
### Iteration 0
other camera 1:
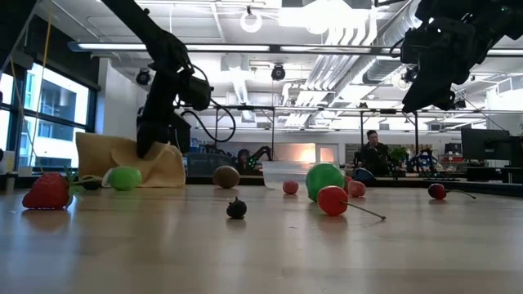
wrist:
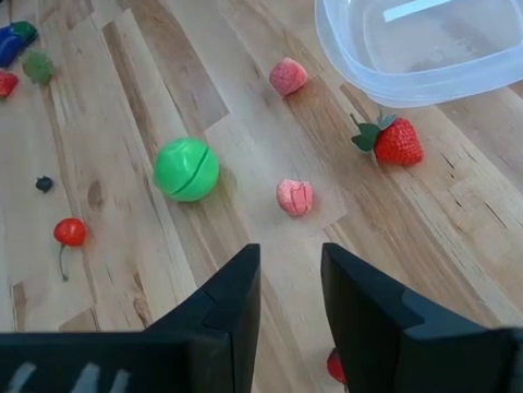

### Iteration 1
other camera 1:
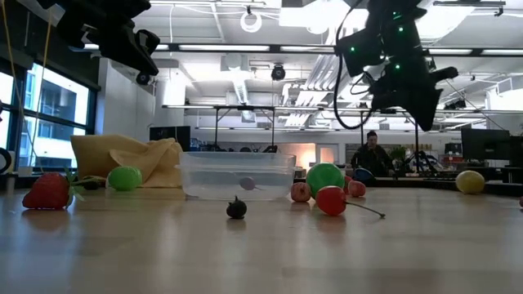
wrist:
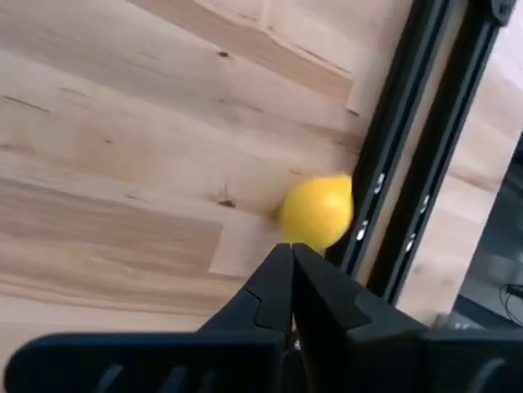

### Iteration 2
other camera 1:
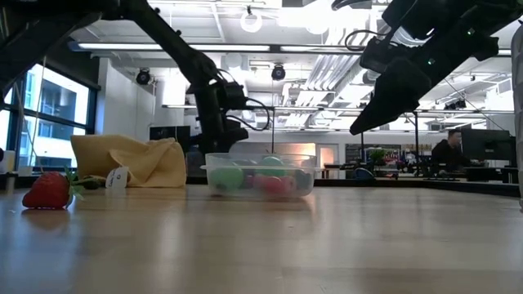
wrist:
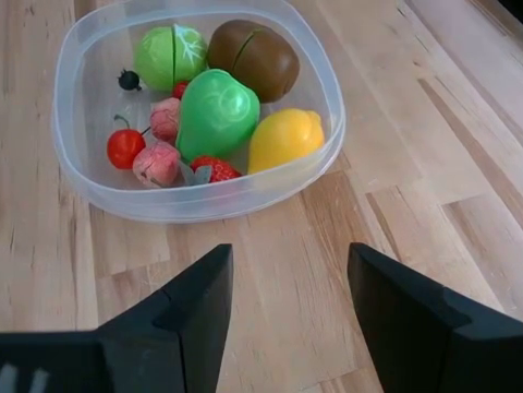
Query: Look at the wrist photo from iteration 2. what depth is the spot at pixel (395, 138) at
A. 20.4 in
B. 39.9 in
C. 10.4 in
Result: C
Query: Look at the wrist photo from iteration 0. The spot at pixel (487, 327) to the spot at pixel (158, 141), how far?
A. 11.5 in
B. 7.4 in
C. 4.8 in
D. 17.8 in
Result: A
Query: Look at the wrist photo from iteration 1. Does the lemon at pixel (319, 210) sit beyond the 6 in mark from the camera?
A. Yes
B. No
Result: A
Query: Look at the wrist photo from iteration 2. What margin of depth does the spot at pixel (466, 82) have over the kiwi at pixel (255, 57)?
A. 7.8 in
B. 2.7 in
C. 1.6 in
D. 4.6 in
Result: B
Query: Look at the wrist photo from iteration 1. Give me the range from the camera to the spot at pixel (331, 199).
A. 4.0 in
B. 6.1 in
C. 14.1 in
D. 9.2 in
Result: D
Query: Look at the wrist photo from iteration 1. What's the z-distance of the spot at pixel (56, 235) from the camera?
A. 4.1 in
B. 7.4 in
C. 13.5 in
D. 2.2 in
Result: B
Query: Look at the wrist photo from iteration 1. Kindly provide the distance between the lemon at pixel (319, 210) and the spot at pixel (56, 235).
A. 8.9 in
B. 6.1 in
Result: B
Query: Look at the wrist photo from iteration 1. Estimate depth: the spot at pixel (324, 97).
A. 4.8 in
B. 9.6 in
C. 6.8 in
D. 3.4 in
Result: B
